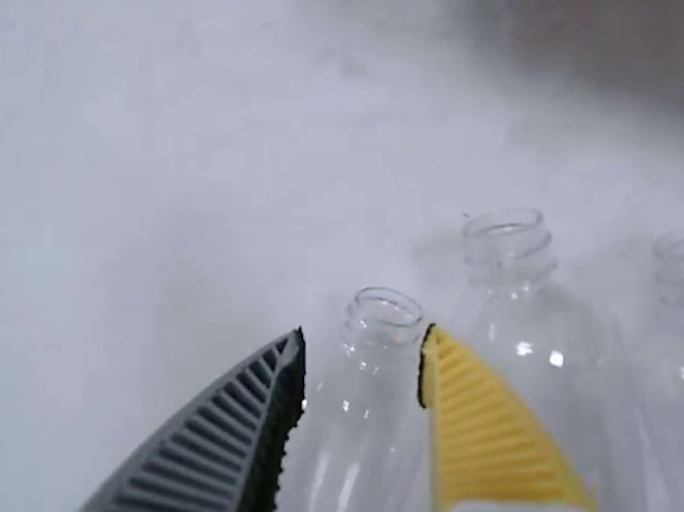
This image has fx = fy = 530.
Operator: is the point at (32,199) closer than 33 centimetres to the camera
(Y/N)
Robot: Y
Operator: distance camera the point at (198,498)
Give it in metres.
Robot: About 0.082 metres
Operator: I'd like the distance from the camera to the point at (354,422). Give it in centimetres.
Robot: About 16.6 centimetres
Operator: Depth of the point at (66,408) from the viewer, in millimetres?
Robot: About 194 millimetres
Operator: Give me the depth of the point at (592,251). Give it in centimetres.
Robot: About 13.5 centimetres
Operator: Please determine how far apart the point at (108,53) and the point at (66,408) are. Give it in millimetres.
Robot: About 125 millimetres
